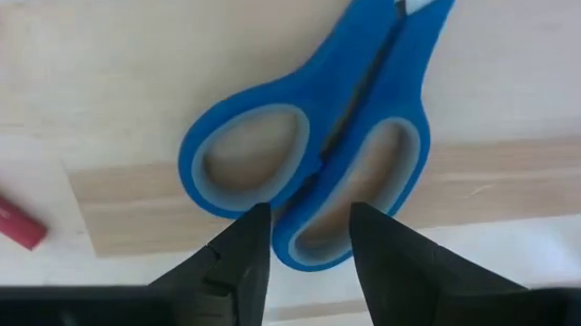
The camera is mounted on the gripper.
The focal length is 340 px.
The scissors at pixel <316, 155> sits 4.5 inches from the camera.
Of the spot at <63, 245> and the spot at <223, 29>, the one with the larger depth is the spot at <63, 245>.
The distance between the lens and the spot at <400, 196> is 5.0 inches.
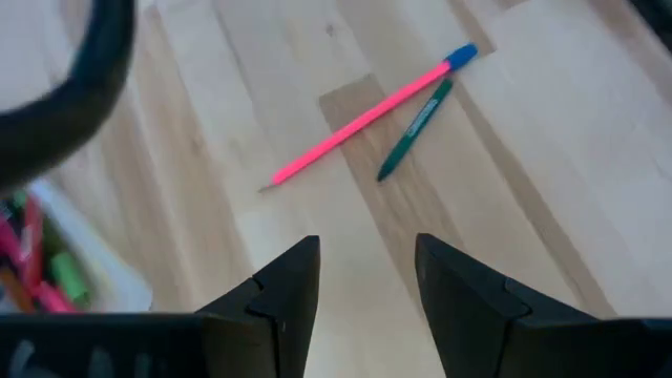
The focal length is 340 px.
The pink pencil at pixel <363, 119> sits 9.4 inches from the camera.
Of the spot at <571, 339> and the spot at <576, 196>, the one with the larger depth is the spot at <576, 196>.
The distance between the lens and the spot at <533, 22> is 9.7 inches.
